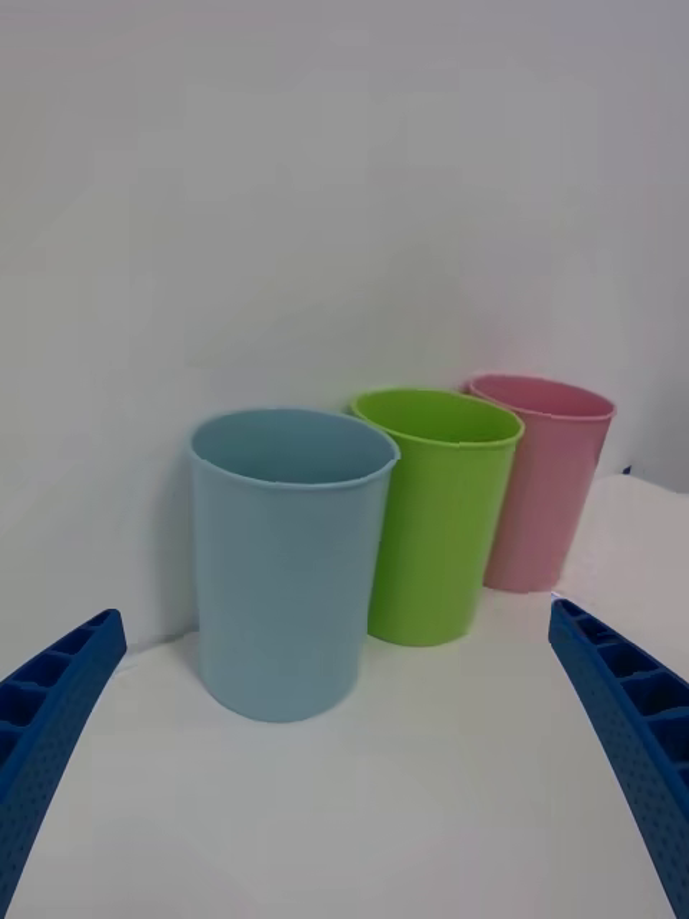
The real width of the light blue bin is roughly fourteen centimetres.
The estimate for the length of the light blue bin is twenty-seven centimetres.
